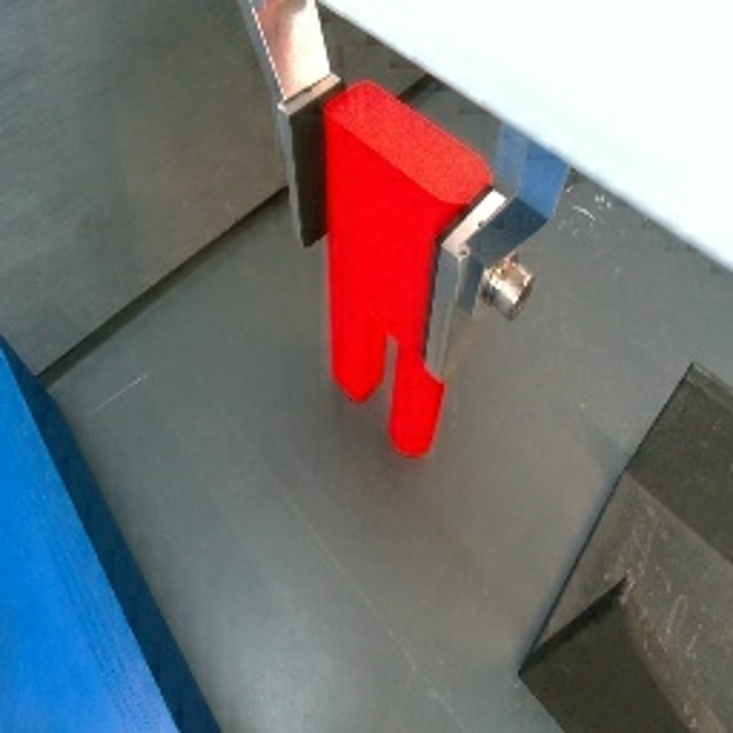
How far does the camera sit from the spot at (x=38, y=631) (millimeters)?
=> Approx. 116 mm
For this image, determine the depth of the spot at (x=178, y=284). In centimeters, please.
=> Approx. 23.8 cm
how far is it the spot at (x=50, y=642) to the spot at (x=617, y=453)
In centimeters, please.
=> Approx. 20.9 cm
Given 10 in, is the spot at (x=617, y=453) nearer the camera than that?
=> Yes
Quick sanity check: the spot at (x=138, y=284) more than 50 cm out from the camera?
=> No
